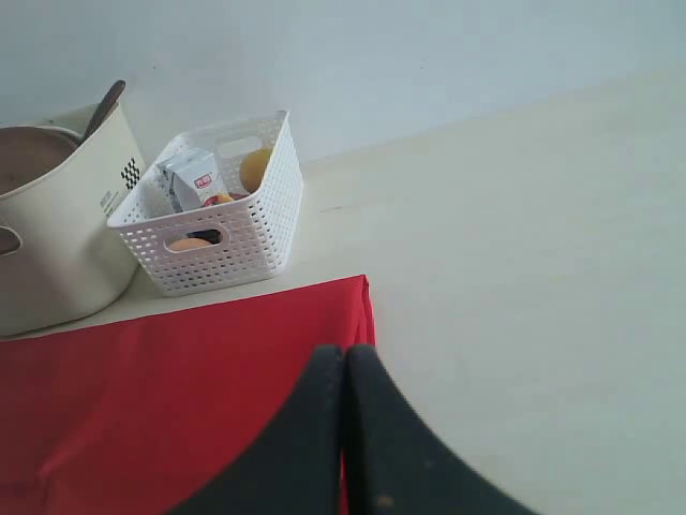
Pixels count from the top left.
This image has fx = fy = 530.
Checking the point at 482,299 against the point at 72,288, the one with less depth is the point at 482,299.
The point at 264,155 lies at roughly 608 millimeters from the camera.
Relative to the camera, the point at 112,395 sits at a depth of 400 millimeters.
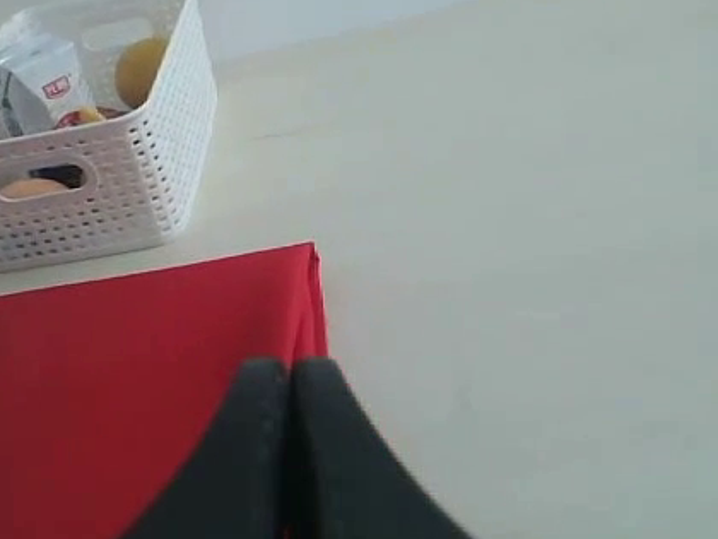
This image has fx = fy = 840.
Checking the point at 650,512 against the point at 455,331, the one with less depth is the point at 650,512.
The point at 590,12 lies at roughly 606 millimeters from the camera.
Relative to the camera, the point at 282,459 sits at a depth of 97 millimeters.
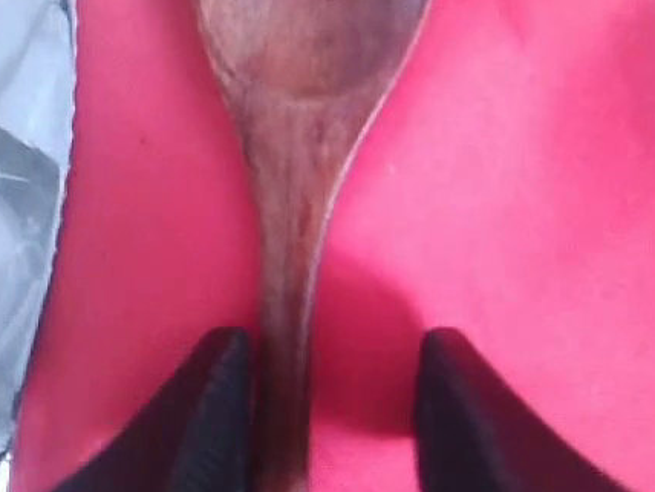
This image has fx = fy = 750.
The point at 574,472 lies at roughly 80 millimeters from the camera.
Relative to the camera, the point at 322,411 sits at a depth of 126 millimeters.
